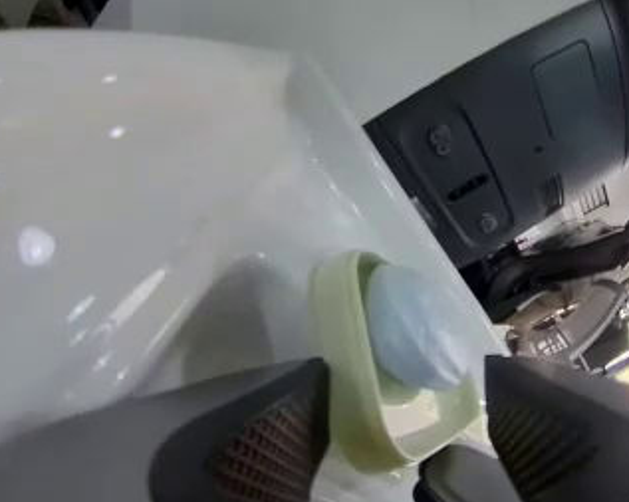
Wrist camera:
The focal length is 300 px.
So how far away from us is the soap dish in this picture? Not visible? Then just say "can't see it". Answer: Estimated at 0.088 m.
What's the depth to point <161, 254>? Answer: 0.083 m.
How far is point <419, 260> from point <139, 304>? Answer: They're about 0.165 m apart.
